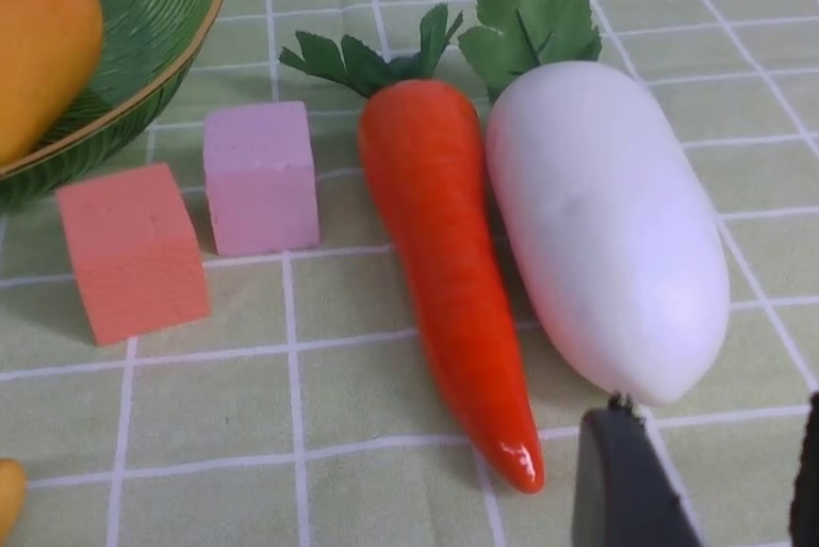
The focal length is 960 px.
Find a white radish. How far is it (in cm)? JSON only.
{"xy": [604, 203], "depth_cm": 28.0}
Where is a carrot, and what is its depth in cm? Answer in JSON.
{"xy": [420, 135], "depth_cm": 32.9}
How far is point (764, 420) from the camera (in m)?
0.29
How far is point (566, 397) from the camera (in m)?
0.29
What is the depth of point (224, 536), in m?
0.26
